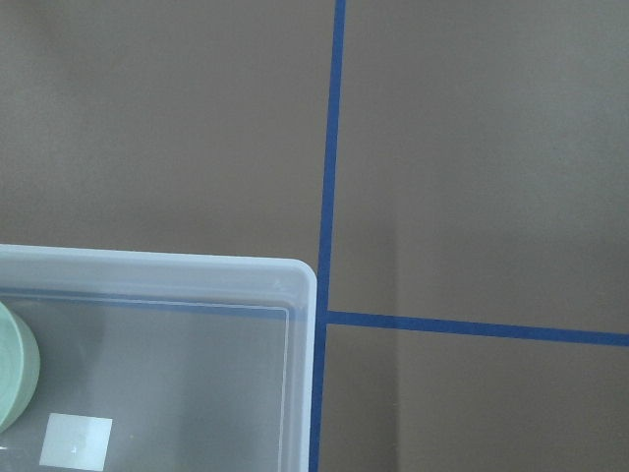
- For the surface at column 560, row 41 and the surface at column 102, row 203, which is farther from the camera?
- The surface at column 560, row 41
- What's the distance from my viewpoint to the surface at column 434, row 288? Measure in millimetres.
- ~371 millimeters
- Give the depth of the surface at column 191, row 298 relative to the camera. Measure in millimetres.
- ~358 millimeters
- For this photo, is the surface at column 16, row 373 or the surface at column 543, row 92 closer to the camera?
- The surface at column 16, row 373
- Not the pixel distance, the real one: how far is the surface at column 16, row 373 from the surface at column 102, row 203? Measure in millimetres.
- ~142 millimeters
- What's the camera's distance to the surface at column 505, row 205? Measure in millimetres.
- ~394 millimeters
